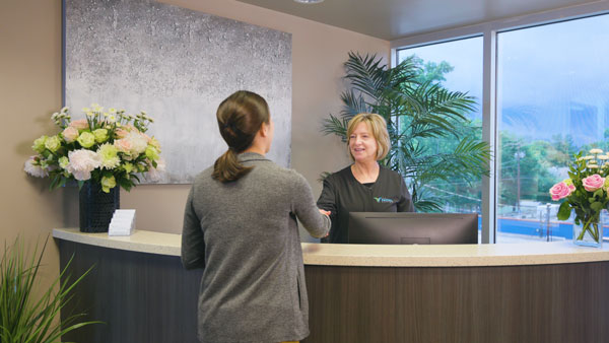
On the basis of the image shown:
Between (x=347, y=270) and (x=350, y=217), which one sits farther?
(x=350, y=217)

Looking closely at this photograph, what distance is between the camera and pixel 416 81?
445cm

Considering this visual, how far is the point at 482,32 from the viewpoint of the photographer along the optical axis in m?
4.48

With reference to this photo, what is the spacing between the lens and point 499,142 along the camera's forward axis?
4438 millimetres

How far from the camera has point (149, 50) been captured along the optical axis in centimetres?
323

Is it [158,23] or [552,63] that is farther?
[552,63]

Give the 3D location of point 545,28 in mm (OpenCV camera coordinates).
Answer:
(1979, -1171, 4160)

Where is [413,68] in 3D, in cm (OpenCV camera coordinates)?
(103, -97, 478)

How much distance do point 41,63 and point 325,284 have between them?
206 cm

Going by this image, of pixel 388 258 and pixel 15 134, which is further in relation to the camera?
pixel 15 134

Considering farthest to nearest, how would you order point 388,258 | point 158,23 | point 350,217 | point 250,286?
point 158,23 → point 350,217 → point 388,258 → point 250,286

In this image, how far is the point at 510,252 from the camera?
183cm

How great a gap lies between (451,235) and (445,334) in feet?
1.44

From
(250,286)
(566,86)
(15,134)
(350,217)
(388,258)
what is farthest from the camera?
(566,86)

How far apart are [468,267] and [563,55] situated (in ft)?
10.0

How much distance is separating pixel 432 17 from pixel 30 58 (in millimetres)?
3059

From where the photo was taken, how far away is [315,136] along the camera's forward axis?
4457 millimetres

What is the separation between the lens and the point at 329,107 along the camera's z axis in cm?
460

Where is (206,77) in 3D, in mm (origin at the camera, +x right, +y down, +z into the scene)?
(-684, -655, 3537)

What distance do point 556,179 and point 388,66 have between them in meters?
1.93

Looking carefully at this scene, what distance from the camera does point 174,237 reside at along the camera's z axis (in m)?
2.18

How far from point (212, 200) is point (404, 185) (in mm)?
1612

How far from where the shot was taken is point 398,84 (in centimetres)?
442
